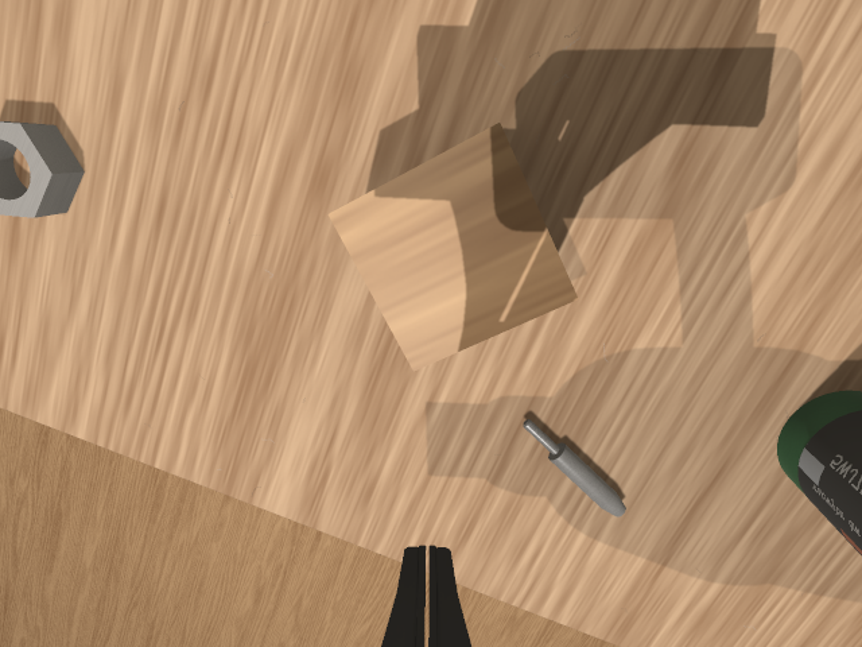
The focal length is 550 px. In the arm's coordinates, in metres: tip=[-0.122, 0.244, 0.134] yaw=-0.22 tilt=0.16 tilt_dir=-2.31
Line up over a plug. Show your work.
Plug: at (578, 472)
Where the gripper would land: (448, 382)
Error right in the image ≈ 0.052 m
Error up in the image ≈ -0.031 m
Image right, in the arm's axes = (cos(yaw), sin(yaw)) = (cos(-0.22), sin(-0.22)) = (0.976, -0.218)
Image up, in the arm's axes = (-sin(yaw), cos(yaw)) = (0.218, 0.976)
Move = error right * image right + error up * image up = 0.052 * (0.976, -0.218) + (-0.031) * (0.218, 0.976) = (0.044, -0.042) m
Goal = tip + move = (-0.122, 0.244) + (0.044, -0.042) = (-0.078, 0.202) m
Length of the move = sqrt(0.044^2 + (-0.042)^2) = 0.061 m
Lined up before moving (within 0.02 m)? 0.061 >= 0.02, so no
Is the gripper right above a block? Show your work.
Block: at (455, 250)
Where the gripper would land: (448, 382)
Error right in the image ≈ 0.004 m
Error up in the image ≈ 0.063 m
Image right, in the arm's axes = (cos(yaw), sin(yaw)) = (cos(-0.22), sin(-0.22)) = (0.976, -0.218)
Image up, in the arm's axes = (-sin(yaw), cos(yaw)) = (0.218, 0.976)
Move = error right * image right + error up * image up = 0.004 * (0.976, -0.218) + 0.063 * (0.218, 0.976) = (0.018, 0.061) m
Goal = tip + move = (-0.122, 0.244) + (0.018, 0.061) = (-0.104, 0.305) m
Length of the move = sqrt(0.018^2 + 0.061^2) = 0.064 m
Lined up (within 0.02 m)? 0.064 >= 0.02, so no
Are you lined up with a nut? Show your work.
Nut: at (0, 175)
Where the gripper would land: (448, 382)
Error right in the image ≈ -0.168 m
Error up in the image ≈ 0.080 m
Image right, in the arm's axes = (cos(yaw), sin(yaw)) = (cos(-0.22), sin(-0.22)) = (0.976, -0.218)
Image up, in the arm's axes = (-sin(yaw), cos(yaw)) = (0.218, 0.976)
Move = error right * image right + error up * image up = -0.168 * (0.976, -0.218) + 0.080 * (0.218, 0.976) = (-0.147, 0.115) m
Goal = tip + move = (-0.122, 0.244) + (-0.147, 0.115) = (-0.269, 0.359) m
Length of the move = sqrt((-0.147)^2 + 0.115^2) = 0.187 m
Lined up (within 0.02 m)? 0.187 >= 0.02, so no
